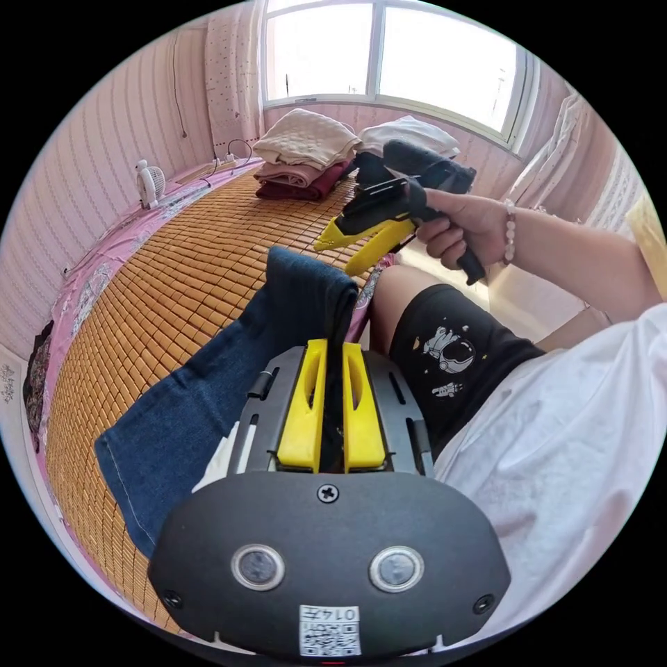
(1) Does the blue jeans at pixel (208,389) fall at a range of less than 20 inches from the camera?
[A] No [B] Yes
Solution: B
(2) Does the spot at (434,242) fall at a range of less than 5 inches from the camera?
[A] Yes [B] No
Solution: B
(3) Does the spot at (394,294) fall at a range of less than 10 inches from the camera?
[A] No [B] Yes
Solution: A
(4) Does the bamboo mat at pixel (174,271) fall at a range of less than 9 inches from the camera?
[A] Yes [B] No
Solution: B
